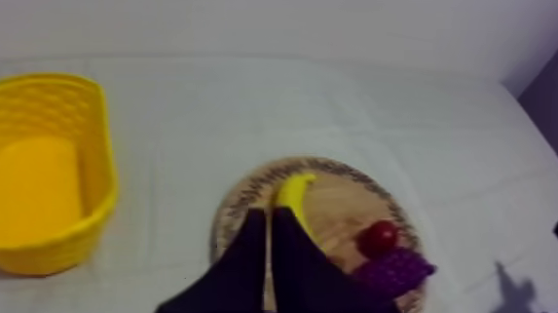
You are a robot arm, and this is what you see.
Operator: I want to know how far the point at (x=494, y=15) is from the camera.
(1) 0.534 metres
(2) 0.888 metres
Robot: (2) 0.888 metres
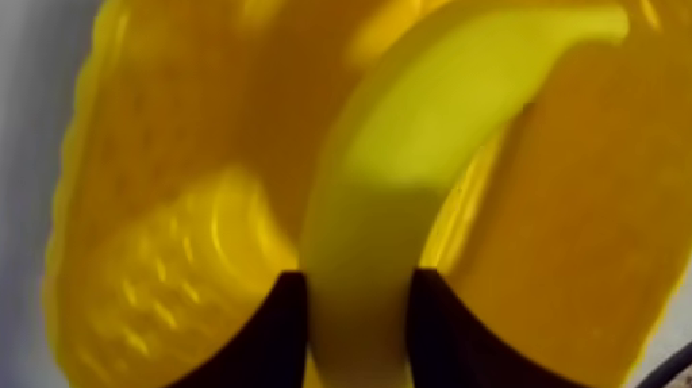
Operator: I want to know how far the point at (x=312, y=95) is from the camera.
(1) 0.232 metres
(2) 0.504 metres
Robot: (1) 0.232 metres
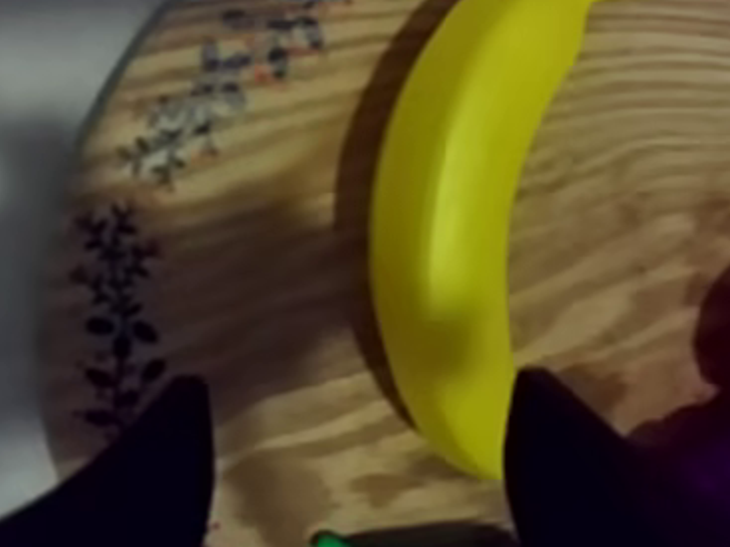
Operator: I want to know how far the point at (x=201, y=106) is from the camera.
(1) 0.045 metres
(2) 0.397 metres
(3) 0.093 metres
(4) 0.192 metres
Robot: (4) 0.192 metres
